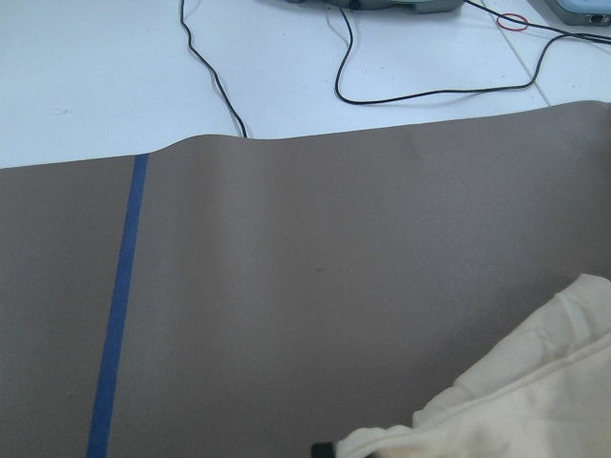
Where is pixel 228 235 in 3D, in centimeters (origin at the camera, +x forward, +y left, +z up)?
(28.7, 5.0, -0.2)

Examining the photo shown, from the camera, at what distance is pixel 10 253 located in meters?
0.288

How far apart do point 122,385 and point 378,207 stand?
18.5 centimetres

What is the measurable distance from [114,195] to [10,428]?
0.506ft

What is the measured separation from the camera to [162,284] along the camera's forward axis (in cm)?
26.9

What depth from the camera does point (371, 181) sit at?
0.307m

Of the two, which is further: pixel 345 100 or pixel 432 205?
pixel 345 100

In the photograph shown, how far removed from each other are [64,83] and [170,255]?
412 mm

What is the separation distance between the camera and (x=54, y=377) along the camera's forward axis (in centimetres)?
24.0

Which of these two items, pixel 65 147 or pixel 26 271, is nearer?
pixel 26 271

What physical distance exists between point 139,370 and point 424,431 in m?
0.149

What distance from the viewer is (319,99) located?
0.522 metres

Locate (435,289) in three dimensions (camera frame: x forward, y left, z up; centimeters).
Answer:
(25.9, -7.6, -3.4)

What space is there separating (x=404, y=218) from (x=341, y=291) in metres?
0.068

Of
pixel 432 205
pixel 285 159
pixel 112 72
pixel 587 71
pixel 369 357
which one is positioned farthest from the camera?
pixel 112 72

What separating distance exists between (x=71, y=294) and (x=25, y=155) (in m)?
0.305

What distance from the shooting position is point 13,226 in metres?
0.300

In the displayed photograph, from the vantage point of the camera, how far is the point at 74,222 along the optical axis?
0.300 meters

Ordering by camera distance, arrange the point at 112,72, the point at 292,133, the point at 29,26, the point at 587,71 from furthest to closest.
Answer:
the point at 29,26 > the point at 112,72 > the point at 587,71 > the point at 292,133

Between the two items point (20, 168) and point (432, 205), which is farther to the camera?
point (20, 168)

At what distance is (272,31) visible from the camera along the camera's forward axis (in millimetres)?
610

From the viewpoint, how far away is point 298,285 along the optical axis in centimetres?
26.4

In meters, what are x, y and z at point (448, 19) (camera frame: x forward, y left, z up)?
(0.607, -0.194, 0.290)
